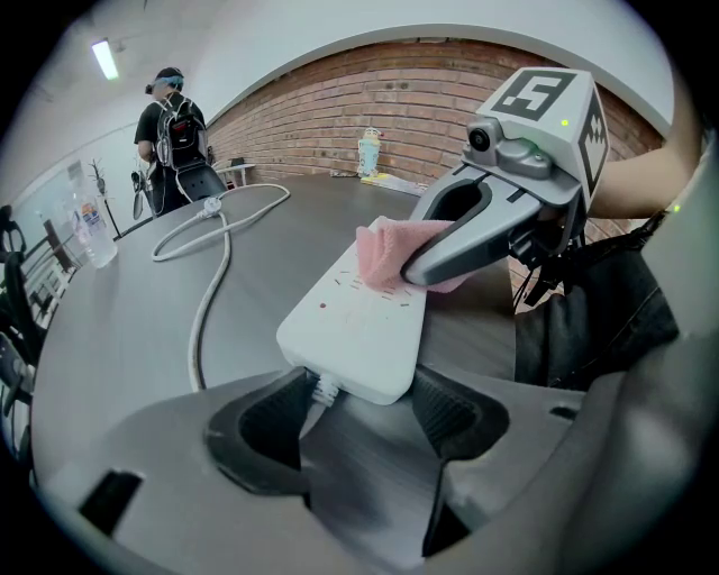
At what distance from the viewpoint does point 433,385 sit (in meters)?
0.06

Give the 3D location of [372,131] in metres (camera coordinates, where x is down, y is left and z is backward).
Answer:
(-0.663, -0.053, -0.581)

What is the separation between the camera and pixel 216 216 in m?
0.29

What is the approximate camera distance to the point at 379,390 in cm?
7.9

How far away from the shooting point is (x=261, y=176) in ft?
4.56

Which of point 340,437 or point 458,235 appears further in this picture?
point 458,235

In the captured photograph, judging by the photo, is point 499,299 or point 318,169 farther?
point 318,169

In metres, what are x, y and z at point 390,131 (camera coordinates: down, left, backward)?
(-0.721, -0.142, -0.626)

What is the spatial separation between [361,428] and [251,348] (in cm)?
9.5

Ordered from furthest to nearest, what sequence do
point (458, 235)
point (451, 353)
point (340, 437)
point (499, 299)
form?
point (499, 299)
point (451, 353)
point (458, 235)
point (340, 437)

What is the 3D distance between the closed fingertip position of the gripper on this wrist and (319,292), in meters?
0.06

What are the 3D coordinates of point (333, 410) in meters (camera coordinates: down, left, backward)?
(0.076, 0.016, -0.089)

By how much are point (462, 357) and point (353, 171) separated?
102.5 cm

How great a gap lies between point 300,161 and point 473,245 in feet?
4.49

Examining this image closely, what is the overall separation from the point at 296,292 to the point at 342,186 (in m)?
0.50

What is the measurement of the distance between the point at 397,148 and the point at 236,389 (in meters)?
0.94

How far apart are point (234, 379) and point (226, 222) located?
294 mm

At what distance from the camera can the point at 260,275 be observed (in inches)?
6.70

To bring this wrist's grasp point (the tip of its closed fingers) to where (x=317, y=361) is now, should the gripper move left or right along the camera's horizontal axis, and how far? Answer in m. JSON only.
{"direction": "left", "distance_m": 0.031}

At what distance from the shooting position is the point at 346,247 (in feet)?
0.75

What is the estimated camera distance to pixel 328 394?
92 millimetres

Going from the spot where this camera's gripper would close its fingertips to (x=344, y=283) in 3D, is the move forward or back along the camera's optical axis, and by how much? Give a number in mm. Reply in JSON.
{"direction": "forward", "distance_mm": 20}

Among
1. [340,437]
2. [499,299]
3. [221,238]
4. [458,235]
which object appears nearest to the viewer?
[340,437]

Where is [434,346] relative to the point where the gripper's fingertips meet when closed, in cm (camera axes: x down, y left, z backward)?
(-0.4, -5.3, -1.8)

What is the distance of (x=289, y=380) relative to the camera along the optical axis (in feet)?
0.23

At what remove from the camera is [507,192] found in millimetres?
83
